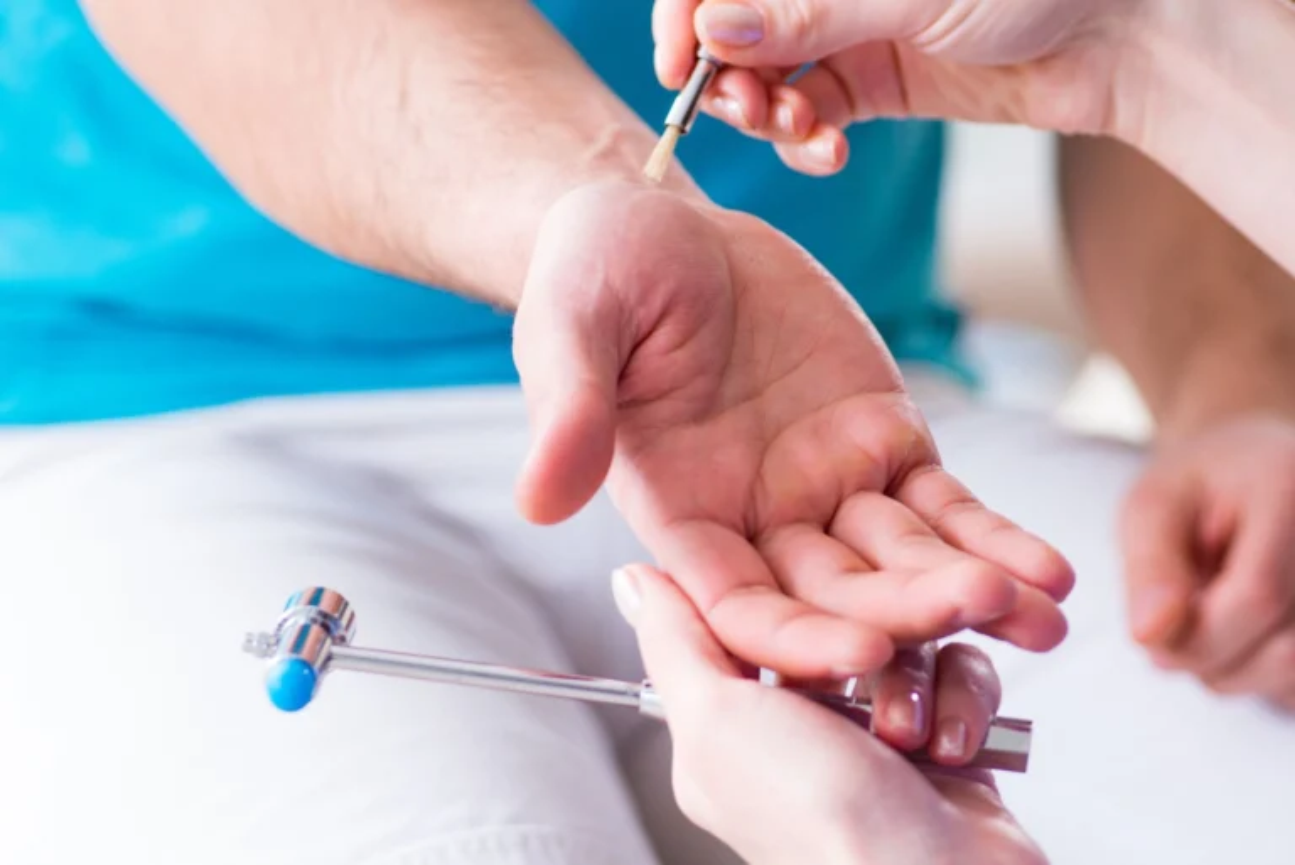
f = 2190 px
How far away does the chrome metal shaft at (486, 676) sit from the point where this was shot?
Roughly 60.1 centimeters.
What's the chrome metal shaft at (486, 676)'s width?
Roughly 0.6 centimeters.
